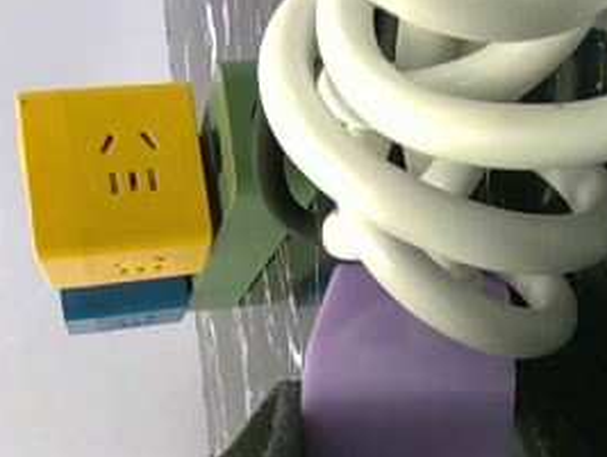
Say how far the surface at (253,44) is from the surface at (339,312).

26.8 cm.

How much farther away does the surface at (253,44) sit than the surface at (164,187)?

7.1 cm.

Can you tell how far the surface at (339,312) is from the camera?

13.8 cm.

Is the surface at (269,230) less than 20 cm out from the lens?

No.

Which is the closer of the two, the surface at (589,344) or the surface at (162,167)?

The surface at (589,344).

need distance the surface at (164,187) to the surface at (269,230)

4.5 cm.

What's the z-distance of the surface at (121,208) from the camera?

31.4 cm.

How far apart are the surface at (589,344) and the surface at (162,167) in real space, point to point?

20.8 cm.

